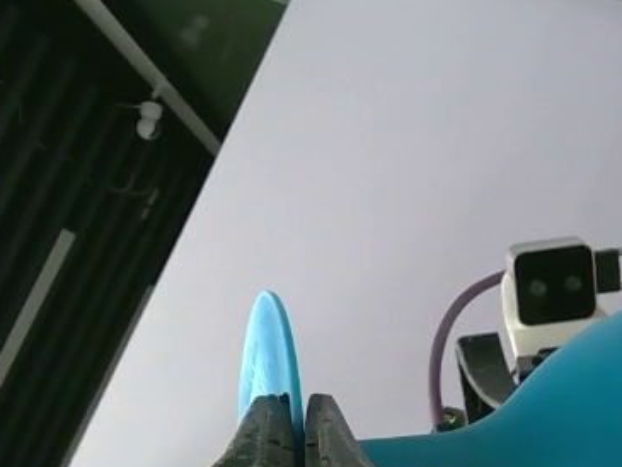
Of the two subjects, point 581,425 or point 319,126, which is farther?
point 319,126

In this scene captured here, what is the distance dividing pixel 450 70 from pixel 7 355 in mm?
1995

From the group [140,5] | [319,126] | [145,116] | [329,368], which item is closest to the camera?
[329,368]

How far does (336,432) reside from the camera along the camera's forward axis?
0.373ft

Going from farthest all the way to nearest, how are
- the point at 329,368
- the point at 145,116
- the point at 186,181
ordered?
the point at 186,181
the point at 145,116
the point at 329,368

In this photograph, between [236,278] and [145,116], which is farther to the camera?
[145,116]

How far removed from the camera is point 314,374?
91.0 cm

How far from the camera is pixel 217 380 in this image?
934mm

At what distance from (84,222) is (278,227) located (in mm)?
1781

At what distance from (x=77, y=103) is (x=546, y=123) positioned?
186.6cm

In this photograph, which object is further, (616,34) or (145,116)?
(145,116)

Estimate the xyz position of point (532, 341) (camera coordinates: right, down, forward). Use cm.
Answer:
(12.0, 5.9, 39.3)

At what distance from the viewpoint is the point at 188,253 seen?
99.0cm

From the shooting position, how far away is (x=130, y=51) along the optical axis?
2332mm

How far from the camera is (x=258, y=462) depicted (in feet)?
0.325

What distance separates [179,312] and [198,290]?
3.8 centimetres

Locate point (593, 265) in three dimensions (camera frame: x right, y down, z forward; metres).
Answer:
(0.150, 0.017, 0.389)

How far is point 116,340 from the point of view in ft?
9.743

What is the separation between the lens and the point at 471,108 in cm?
95.5

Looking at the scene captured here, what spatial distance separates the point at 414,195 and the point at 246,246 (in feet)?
0.749

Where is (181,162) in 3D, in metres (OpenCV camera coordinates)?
(-0.514, -0.276, 2.985)

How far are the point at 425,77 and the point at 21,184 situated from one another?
1736 mm

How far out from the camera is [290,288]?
945mm
